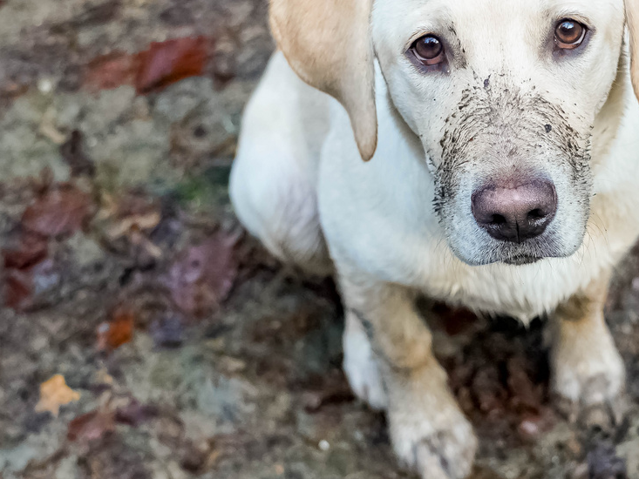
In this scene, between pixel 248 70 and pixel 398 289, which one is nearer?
pixel 398 289

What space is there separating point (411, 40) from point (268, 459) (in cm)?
150

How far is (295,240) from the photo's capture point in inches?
124

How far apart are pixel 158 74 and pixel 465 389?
1.60m

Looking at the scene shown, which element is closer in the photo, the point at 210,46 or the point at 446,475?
the point at 446,475

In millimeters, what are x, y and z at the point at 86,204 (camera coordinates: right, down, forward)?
(-777, -118, 3669)

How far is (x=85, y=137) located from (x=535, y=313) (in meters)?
1.85

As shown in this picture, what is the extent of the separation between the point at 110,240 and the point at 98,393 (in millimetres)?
540

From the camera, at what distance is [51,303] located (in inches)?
138

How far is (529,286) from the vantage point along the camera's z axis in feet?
8.38

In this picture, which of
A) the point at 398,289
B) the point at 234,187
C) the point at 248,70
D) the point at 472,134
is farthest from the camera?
the point at 248,70

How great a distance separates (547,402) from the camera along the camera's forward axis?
315 cm

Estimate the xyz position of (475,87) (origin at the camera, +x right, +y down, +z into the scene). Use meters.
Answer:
(0.31, -0.30, 2.06)

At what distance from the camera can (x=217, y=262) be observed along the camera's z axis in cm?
352

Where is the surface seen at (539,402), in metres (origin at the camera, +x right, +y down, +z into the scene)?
(0.66, 0.49, 3.16)

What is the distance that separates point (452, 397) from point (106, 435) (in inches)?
40.9

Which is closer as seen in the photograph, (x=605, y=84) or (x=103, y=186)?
(x=605, y=84)

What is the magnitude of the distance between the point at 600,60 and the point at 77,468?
1961 millimetres

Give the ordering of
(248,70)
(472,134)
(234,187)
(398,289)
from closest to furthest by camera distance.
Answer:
(472,134), (398,289), (234,187), (248,70)

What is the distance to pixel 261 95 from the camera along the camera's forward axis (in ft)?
10.4

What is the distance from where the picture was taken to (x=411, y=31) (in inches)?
82.7

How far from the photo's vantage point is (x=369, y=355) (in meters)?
3.18

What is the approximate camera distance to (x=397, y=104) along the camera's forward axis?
7.43 feet
